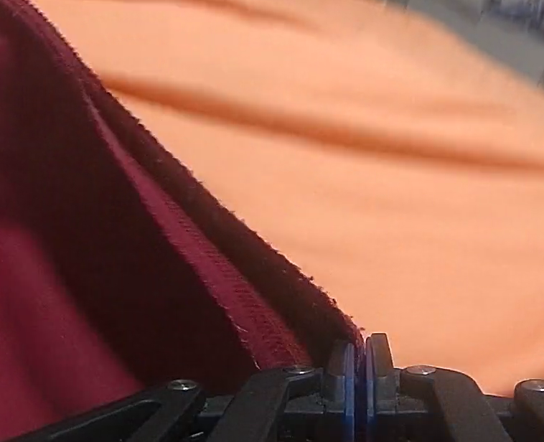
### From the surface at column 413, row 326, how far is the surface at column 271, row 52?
About 0.393 m.

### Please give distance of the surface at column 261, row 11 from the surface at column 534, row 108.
About 0.843 m.

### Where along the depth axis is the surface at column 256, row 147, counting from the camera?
About 0.432 m.

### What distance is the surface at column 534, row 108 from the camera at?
About 1.193 m.

